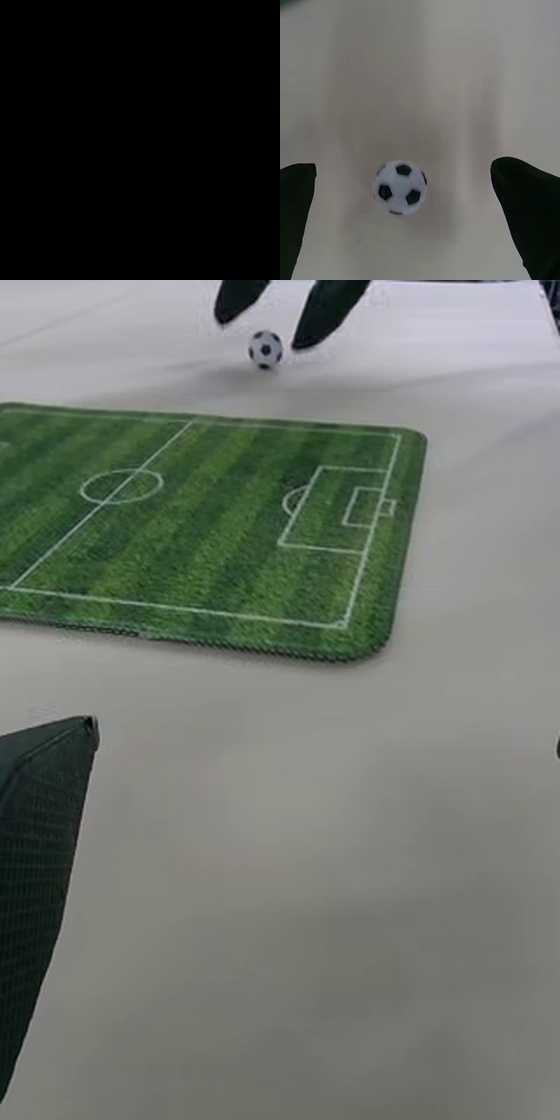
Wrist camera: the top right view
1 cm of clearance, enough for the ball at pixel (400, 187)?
Nope
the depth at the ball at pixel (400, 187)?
The ball at pixel (400, 187) is at a depth of 3.9 in.
